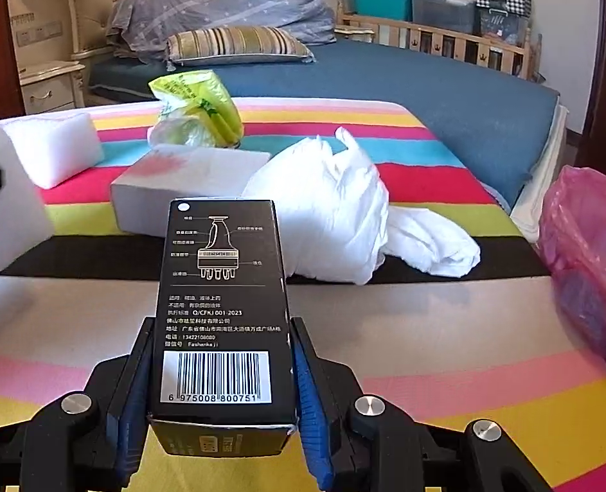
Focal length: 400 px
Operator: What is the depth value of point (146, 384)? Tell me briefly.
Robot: The camera depth at point (146, 384) is 0.09 m.
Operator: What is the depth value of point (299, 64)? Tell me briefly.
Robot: The camera depth at point (299, 64) is 1.40 m.
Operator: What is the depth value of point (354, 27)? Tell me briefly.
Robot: The camera depth at point (354, 27) is 3.11 m.
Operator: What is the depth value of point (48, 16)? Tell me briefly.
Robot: The camera depth at point (48, 16) is 1.42 m.
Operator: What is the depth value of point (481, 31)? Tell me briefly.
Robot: The camera depth at point (481, 31) is 2.64 m.
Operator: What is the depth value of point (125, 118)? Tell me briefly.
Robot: The camera depth at point (125, 118) is 0.43 m.
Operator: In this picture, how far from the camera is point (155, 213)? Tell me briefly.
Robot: The z-distance from the camera to point (155, 213) is 0.23 m.
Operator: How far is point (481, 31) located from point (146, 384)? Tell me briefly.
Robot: The 3D distance between point (481, 31) and point (146, 384) comes to 3.45 m.
